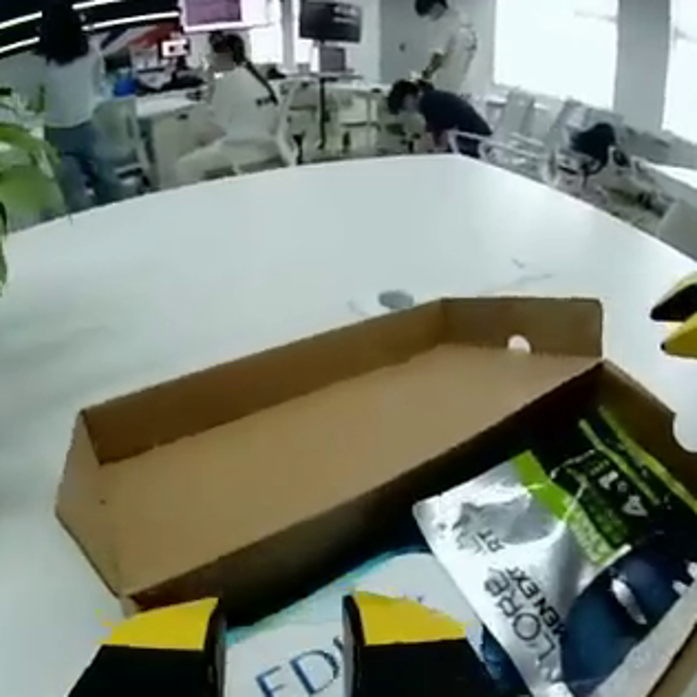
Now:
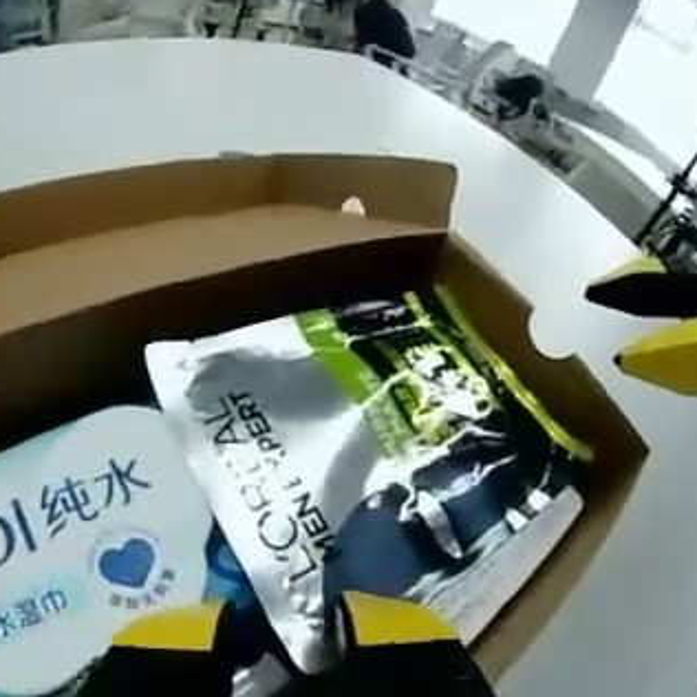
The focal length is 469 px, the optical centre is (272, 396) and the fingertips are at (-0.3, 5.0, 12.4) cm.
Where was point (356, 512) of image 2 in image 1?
[575, 604]
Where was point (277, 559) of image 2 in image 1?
[529, 646]
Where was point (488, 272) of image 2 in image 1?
[638, 390]
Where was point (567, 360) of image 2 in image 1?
out of view
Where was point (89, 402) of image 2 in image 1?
[361, 550]
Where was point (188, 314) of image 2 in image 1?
[435, 475]
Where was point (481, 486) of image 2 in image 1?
[654, 567]
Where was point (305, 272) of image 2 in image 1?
[511, 423]
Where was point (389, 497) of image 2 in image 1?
[595, 589]
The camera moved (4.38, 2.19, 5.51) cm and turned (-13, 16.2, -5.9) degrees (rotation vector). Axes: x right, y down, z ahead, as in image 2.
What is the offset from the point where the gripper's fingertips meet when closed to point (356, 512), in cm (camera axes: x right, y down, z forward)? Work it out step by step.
Same point in image 1: (575, 604)
Lens distortion: too large to triangulate
Depth ≈ 14.1 cm
Right of the camera = (x − centre x) × depth ÷ focal length = (356 − 272) × 14.1 ÷ 469 = 2.5 cm
Down from the camera = (y − centre y) × depth ÷ focal length = (512 − 396) × 14.1 ÷ 469 = 3.5 cm
Offset = (right, down, depth) − fingertips = (2.5, 3.5, 14.1) − (-0.3, 5.0, 12.4) = (2.8, -1.5, 1.7) cm
Between the fingers? no
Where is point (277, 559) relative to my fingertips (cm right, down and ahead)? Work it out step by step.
Same point in image 1: (529, 646)
Lens distortion: too large to triangulate
Depth ≈ 12.8 cm
Right of the camera ≈ 0.1 cm
Down from the camera ≈ 4.6 cm
Offset = (right, down, depth) − fingertips = (0.1, 4.6, 12.8) − (-0.3, 5.0, 12.4) = (0.4, -0.4, 0.4) cm
Between the fingers? yes
